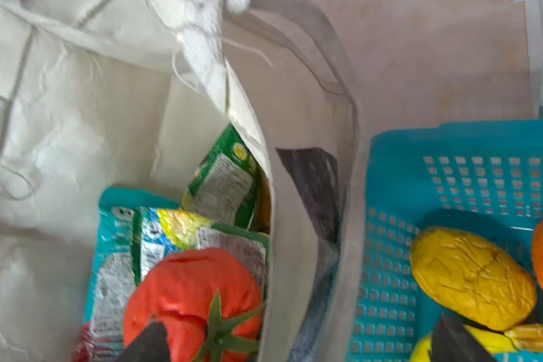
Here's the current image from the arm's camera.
[request] Does the tomato seen at x=190, y=306 have to be shifted right or left in the frame to come in line with the gripper?
[reply] right
[request] If the gripper moves 100 millimeters straight forward, do its fingertips overshoot the position level with the tomato seen at x=190, y=306? Return a boolean.
[reply] true
